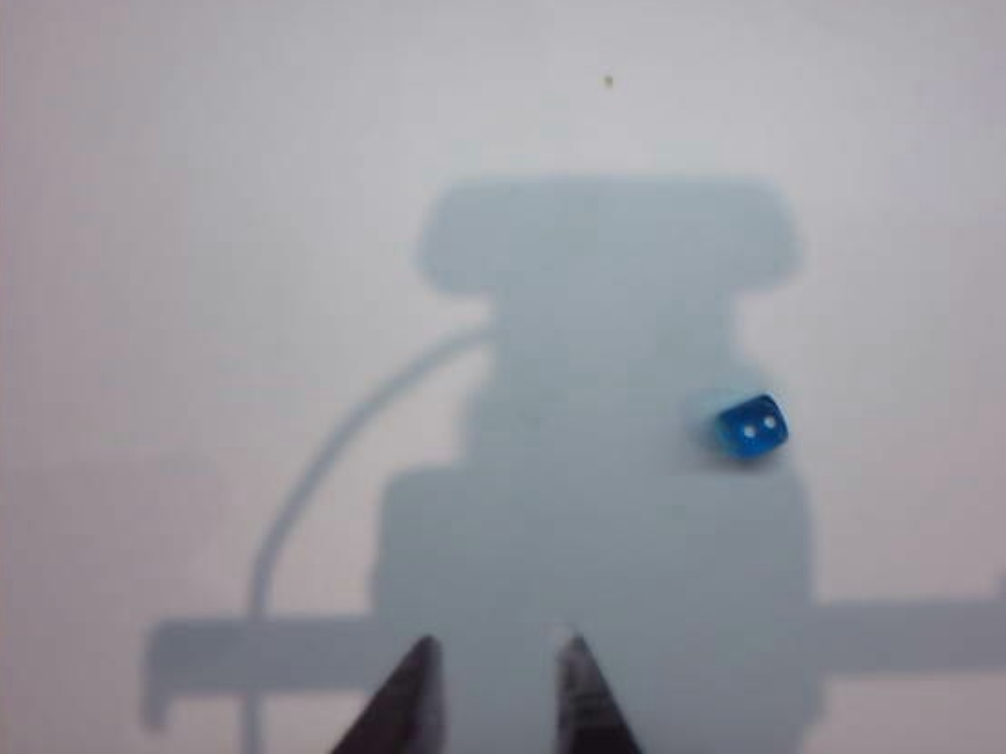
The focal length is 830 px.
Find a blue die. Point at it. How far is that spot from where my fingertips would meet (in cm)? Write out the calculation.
Where the fingertips would meet: pixel (501, 636), depth ≈ 9.6 cm
Blue die: pixel (749, 429), depth ≈ 17.6 cm
Forward = object depth - fingertip depth = 17.6 - 9.6 = 8.0 cm
Right of the fingertips ≈ 4.5 cm
Down from the fingertips ≈ -1.2 cm
Straight-line distance = sqrt(forward^2 + right^2 + down^2) = sqrt(8.0^2 + 4.5^2 + (-1.2)^2) = 9.3 cm
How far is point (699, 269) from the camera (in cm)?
19.3
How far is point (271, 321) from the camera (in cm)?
18.6
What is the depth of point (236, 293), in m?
0.186
